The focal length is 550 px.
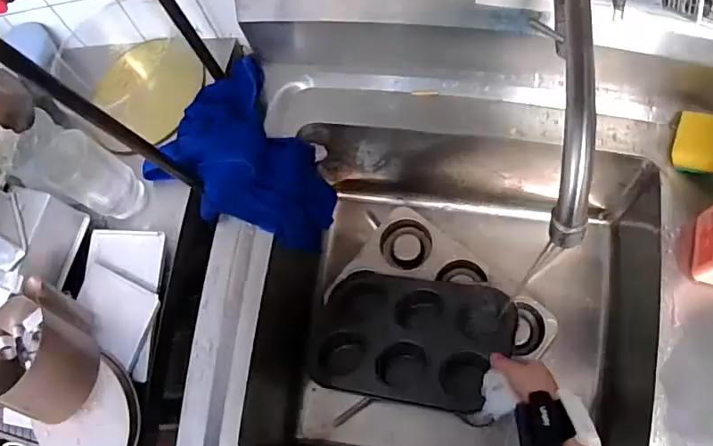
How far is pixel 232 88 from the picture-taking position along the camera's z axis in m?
0.669

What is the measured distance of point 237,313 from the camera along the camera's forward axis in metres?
0.610

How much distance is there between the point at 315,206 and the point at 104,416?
0.379 m

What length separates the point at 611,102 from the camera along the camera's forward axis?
0.617 m

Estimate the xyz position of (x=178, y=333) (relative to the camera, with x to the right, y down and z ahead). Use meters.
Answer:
(-0.227, 0.138, 0.662)

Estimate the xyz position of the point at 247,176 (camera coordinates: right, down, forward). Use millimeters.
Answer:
(-125, -54, 623)

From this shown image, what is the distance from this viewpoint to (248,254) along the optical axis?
628 millimetres

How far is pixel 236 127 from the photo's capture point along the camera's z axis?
63.6 centimetres

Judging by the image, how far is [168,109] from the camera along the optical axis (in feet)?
2.529

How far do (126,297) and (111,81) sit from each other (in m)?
0.346

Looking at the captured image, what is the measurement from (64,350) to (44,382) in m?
0.040

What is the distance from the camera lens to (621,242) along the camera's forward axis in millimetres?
758

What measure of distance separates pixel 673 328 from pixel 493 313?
23.9 cm

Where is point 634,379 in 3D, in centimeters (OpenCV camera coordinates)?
(41.4, 22.9, 71.9)

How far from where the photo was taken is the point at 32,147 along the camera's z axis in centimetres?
63.8

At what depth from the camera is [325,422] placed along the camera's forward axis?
28.74 inches
